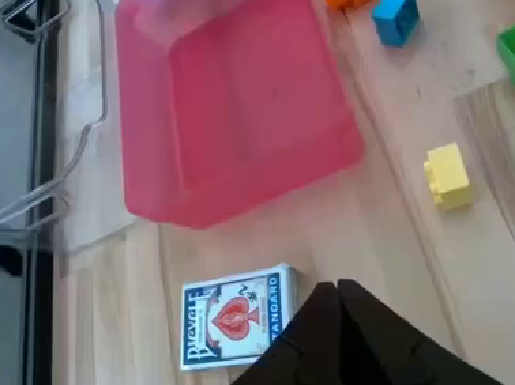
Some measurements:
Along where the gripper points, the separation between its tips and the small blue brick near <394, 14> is 0.268 meters.
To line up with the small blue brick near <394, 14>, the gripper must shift right.
